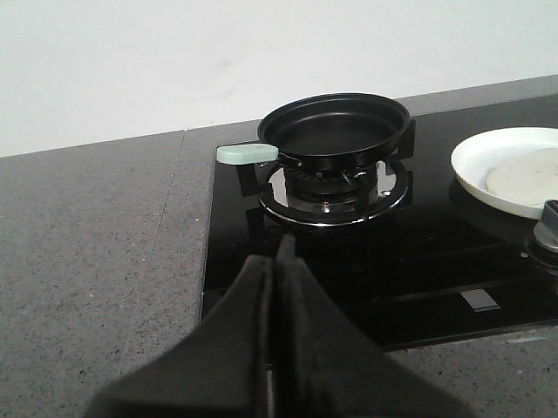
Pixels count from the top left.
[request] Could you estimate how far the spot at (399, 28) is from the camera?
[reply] 70.4 centimeters
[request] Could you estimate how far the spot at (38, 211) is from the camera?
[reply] 57.3 centimeters
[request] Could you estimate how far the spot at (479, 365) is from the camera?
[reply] 29.9 centimeters
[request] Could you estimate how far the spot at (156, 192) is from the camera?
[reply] 57.6 centimeters
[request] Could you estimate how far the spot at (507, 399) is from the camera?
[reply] 27.7 centimeters
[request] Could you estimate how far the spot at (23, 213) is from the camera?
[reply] 57.1 centimeters
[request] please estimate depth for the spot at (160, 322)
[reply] 37.2 centimeters
